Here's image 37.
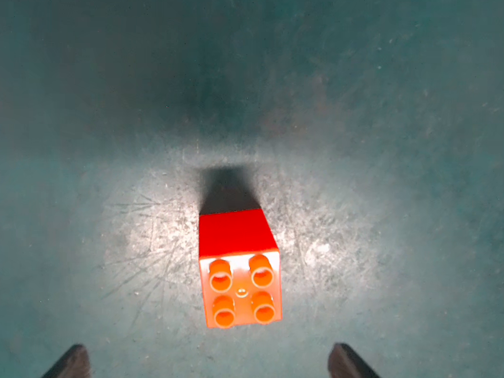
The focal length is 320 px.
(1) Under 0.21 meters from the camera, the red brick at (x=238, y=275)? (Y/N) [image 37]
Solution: Y
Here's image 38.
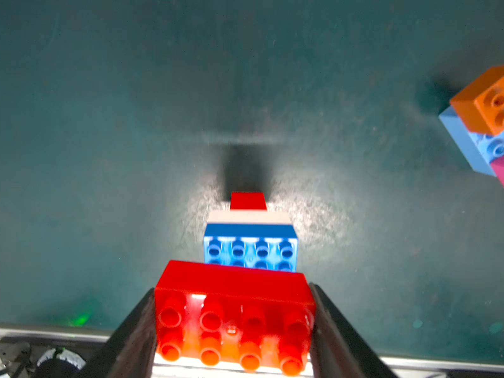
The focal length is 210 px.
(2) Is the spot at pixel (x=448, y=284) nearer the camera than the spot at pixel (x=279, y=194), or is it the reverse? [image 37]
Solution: the spot at pixel (x=279, y=194)
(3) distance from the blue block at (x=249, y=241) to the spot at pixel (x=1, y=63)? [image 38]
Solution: 0.263 meters
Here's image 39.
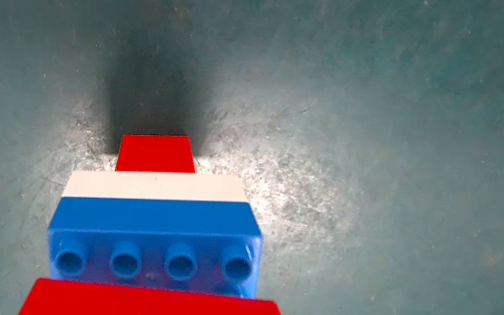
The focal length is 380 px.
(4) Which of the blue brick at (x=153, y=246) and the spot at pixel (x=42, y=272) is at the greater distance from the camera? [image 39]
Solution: the spot at pixel (x=42, y=272)
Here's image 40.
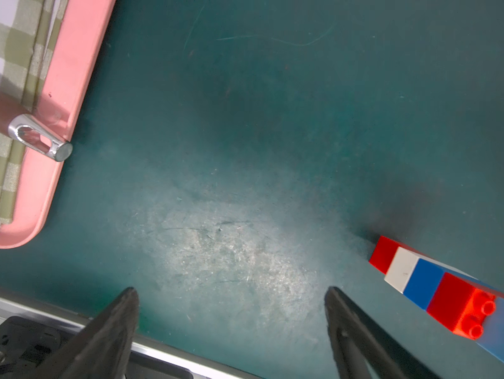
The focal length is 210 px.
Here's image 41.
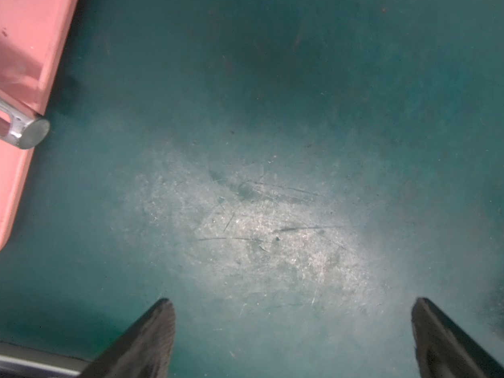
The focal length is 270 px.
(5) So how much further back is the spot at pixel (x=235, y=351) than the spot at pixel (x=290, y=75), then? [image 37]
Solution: 0.043 meters
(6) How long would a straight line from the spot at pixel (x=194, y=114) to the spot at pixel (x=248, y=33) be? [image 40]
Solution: 0.082 meters
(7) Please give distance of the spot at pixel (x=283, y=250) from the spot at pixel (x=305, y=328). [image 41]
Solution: 0.067 meters
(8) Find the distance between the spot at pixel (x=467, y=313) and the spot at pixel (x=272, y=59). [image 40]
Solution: 0.224 meters
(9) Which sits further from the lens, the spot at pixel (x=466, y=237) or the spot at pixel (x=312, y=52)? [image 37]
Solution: the spot at pixel (x=466, y=237)
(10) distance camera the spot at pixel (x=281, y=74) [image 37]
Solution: 0.141 meters
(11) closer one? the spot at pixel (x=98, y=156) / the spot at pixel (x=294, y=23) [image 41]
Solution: the spot at pixel (x=294, y=23)
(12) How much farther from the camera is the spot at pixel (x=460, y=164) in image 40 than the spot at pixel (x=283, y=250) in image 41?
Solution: 0.048 meters
